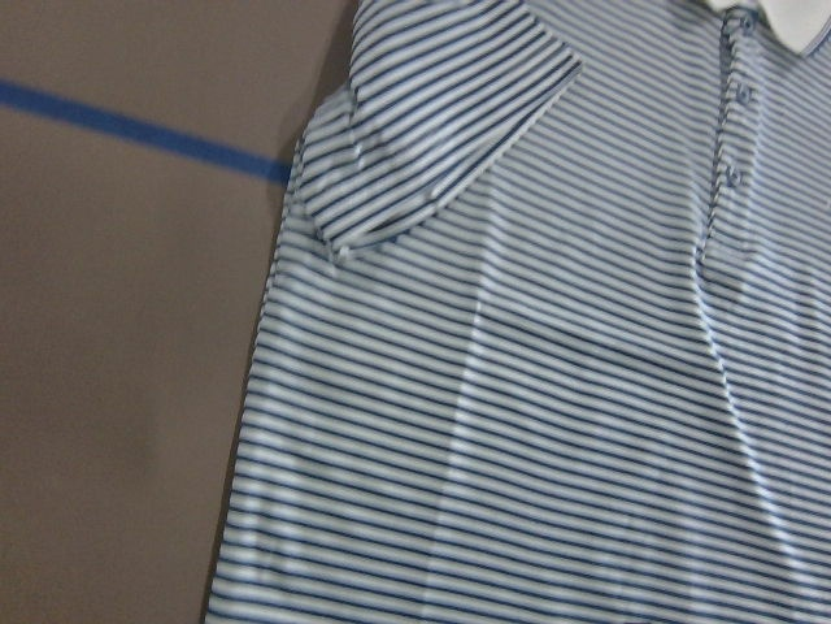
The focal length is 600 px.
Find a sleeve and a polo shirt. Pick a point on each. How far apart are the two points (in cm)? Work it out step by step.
Sleeve: pixel (451, 78), depth ~ 27.6 cm
Polo shirt: pixel (538, 395), depth ~ 27.8 cm
Offset across the image ~ 15.1 cm
Depth offset = 27.8 - 27.6 = 0.2 cm
Distance = sqrt(offset across the image**2 + depth offset**2) = sqrt(15.1**2 + 0.2**2) = 15.1 cm
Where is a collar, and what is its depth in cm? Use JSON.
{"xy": [800, 25], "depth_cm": 36.7}
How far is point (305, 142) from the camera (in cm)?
25.4
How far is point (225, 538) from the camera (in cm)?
22.4
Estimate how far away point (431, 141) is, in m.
0.267
